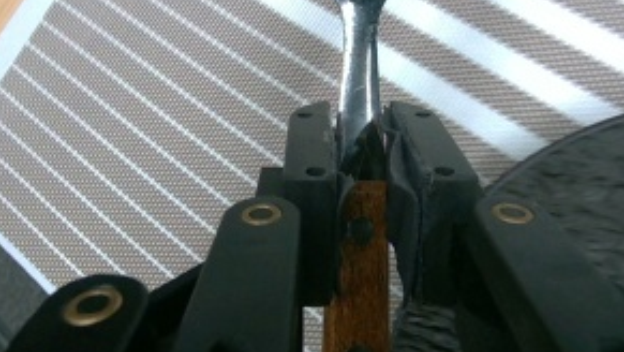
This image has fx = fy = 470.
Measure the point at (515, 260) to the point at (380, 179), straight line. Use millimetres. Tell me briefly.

I'd say 41mm.

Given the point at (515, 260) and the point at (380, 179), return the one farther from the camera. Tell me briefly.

The point at (380, 179) is farther.

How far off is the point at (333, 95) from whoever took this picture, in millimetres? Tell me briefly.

185mm or so.

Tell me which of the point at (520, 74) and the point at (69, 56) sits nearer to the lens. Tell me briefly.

Pretty sure it's the point at (520, 74).

